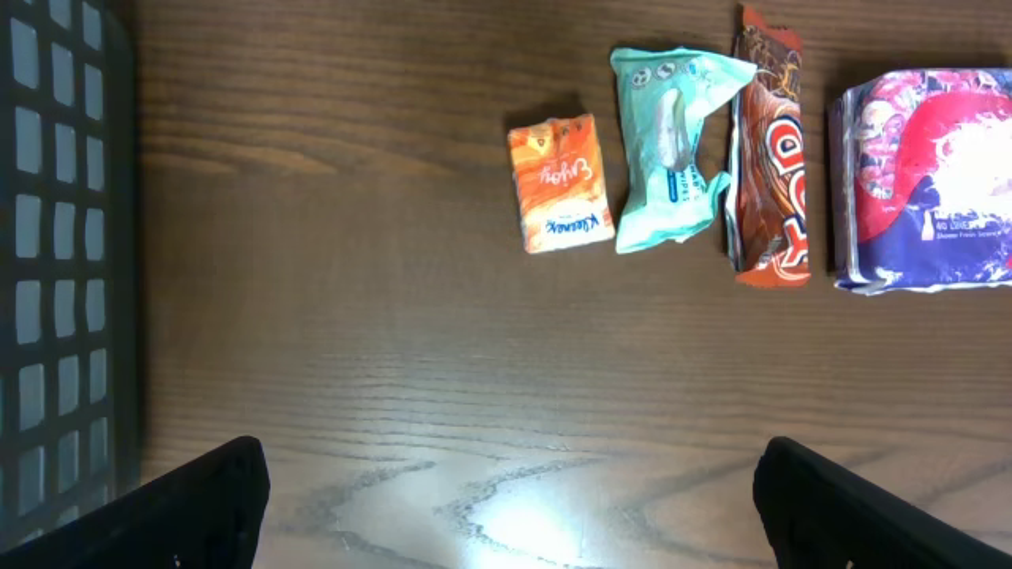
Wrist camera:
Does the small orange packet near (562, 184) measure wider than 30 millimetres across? yes
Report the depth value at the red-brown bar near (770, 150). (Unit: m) 0.296 metres
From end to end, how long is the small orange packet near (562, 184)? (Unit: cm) 7.6 centimetres
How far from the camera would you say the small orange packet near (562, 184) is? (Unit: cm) 29.1 centimetres
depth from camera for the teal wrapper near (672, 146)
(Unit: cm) 28.7 centimetres
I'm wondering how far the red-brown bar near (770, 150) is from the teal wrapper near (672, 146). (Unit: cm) 6.1 centimetres
